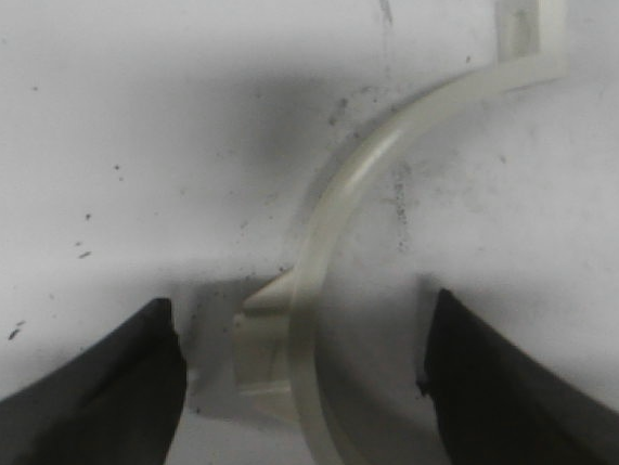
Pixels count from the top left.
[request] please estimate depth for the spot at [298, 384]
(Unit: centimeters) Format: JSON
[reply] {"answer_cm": 11.7}
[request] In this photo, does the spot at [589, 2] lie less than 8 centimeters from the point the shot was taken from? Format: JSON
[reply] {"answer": false}
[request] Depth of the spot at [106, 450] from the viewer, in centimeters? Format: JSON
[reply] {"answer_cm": 8.3}
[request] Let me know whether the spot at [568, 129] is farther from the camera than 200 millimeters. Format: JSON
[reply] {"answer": false}
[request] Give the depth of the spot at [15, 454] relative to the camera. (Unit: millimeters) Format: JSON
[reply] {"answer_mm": 63}
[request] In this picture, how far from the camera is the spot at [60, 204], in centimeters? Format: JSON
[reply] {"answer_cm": 12.8}
